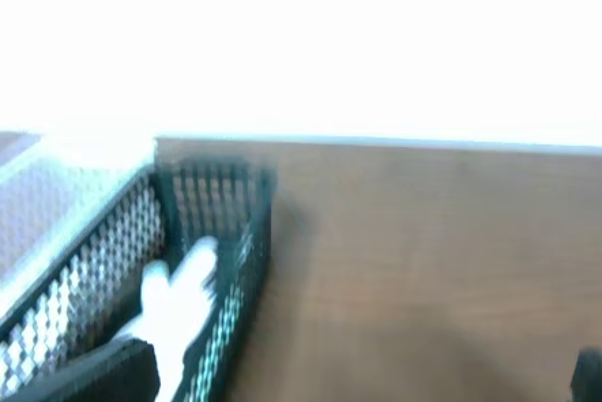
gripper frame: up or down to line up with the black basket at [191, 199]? down
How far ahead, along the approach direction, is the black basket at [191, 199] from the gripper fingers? 321 millimeters
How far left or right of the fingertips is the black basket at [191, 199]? left by 166 millimeters
